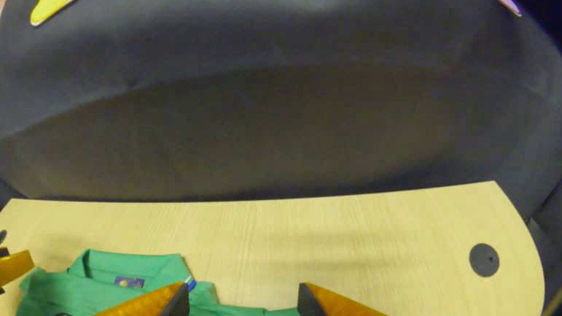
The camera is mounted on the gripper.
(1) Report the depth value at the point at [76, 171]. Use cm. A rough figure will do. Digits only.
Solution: 25
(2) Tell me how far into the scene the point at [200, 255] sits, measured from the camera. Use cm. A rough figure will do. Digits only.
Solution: 22
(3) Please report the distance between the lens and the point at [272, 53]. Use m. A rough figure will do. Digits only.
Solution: 0.18
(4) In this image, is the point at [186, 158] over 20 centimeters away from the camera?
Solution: Yes.
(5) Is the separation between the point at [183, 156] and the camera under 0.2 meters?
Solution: No.
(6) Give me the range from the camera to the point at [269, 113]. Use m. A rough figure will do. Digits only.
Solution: 0.22
